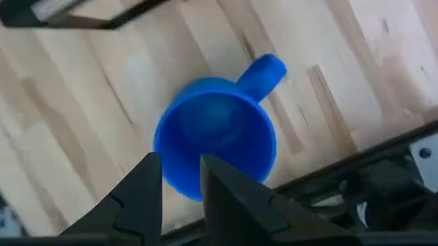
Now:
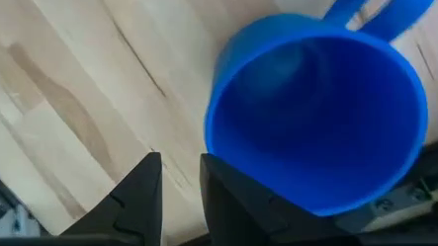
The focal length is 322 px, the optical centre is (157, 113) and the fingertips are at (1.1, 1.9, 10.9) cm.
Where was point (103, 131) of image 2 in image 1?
[84, 148]
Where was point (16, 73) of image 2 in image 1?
[24, 99]
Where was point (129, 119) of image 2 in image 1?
[104, 140]
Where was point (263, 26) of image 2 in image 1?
[200, 83]
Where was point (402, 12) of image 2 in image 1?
[267, 84]
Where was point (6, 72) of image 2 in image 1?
[17, 98]
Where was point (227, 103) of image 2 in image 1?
[172, 130]
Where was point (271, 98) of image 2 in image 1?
[205, 131]
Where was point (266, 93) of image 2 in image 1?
[202, 128]
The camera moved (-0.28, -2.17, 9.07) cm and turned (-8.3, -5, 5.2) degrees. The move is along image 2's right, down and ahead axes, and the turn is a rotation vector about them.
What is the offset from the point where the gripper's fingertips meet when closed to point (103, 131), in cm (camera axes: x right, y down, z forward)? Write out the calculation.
Match in image 1: (84, 148)
Lens distortion: small
Corrected for the turn = (84, 148) rotated by (8.3, 5, -5.2) degrees = (115, 106)
Shift in y = 106 − 131 = -25 px
Pixels from centre = 106 − 113 = -7 px
Depth = (focal length × move down − pixels from centre × move ahead) / shift = (322 × (-2.17) − (-7) × 9.07) / (-25) = (-698.74 − (-63.49)) / (-25) = -635.25 / (-25) = 25.4 cm
Right of the camera = (x − centre x) × depth / focal length = (103 − 157) × 25.4 / 322 = -4.3 cm
Down from the camera = (y − centre y) × depth / focal length = (131 − 113) × 25.4 / 322 = 1.4 cm
Offset = (right, down, depth) − fingertips = (-4.3, 1.4, 25.4) − (1.1, 1.9, 10.9) = (-5.4, -0.5, 14.5) cm
Between the fingers? no
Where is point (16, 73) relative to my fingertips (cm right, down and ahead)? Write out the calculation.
Match in image 1: (24, 99)
Lens distortion: small
Corrected for the turn = (24, 99) rotated by (8.3, 5, -5.2) degrees = (51, 64)
Shift in x = 51 − 16 = 35 px
Pixels from centre = 51 − 157 = -106 px
Depth = (focal length × move right − pixels from centre × move ahead) / shift = (322 × (-0.28) − (-106) × 9.07) / 35 = (-90.16 − (-961.42)) / 35 = 871.26 / 35 = 24.9 cm
Right of the camera = (x − centre x) × depth / focal length = (16 − 157) × 24.9 / 322 = -10.9 cm
Down from the camera = (y − centre y) × depth / focal length = (73 − 113) × 24.9 / 322 = -3.1 cm
Offset = (right, down, depth) − fingertips = (-10.9, -3.1, 24.9) − (1.1, 1.9, 10.9) = (-12.0, -5.0, 14.0) cm
Between the fingers? no
